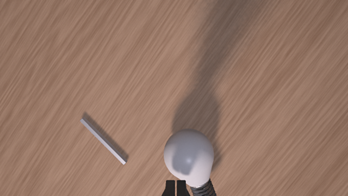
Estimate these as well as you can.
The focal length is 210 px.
Q1. From the viewpoint of this shot, is the bulb at pixel (191, 160) under 20 cm away?
A1. yep

Q2. From the viewpoint of this shot, is the spot at (137, 180) under 9 cm away?
A2. nope

Q3. From the viewpoint of this shot, is the spot at (297, 5) under 8 cm away?
A3. nope

Q4. From the viewpoint of this shot, is the spot at (75, 71) under 30 cm away?
A4. yep

Q5. From the viewpoint of this shot, is the spot at (154, 159) under 10 cm away?
A5. nope

Q6. From the viewpoint of this shot, is the spot at (19, 124) under 30 cm away?
A6. yep

Q7. What's the camera's distance to the spot at (206, 31) (cm)? Digits only.
A7. 16.5

Q8. Tell me the distance from the camera to the spot at (194, 71). Answer in cm. Digits only.
A8. 16.8

